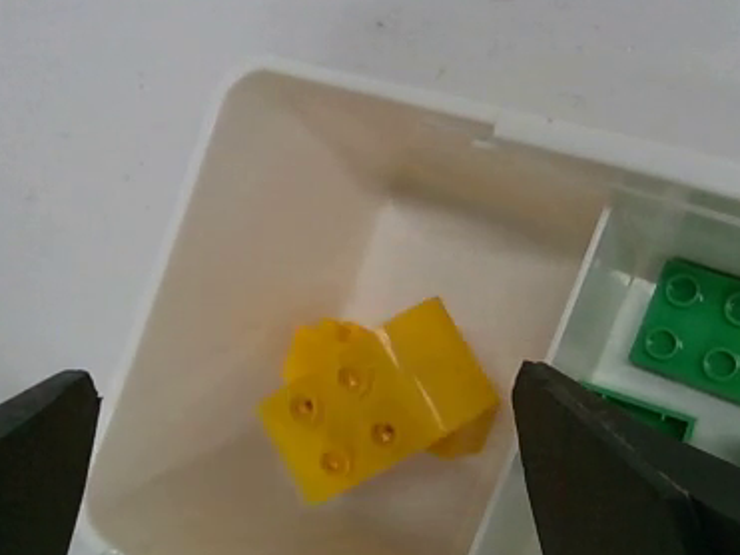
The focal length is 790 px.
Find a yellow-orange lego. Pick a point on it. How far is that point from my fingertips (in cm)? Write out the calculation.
Where the fingertips would meet: at (303, 385), depth ~ 14.9 cm
Yellow-orange lego: at (370, 398), depth ~ 24.5 cm
Ahead = object depth - fingertip depth = 24.5 - 14.9 = 9.6 cm
Right of the fingertips ~ 1.7 cm
Down from the fingertips ~ 1.6 cm
Distance = sqrt(ahead**2 + right**2 + down**2) = sqrt(9.6**2 + 1.7**2 + 1.6**2) = 9.9 cm
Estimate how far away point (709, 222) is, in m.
0.170
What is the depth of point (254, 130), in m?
0.224
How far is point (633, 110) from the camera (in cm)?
25.1
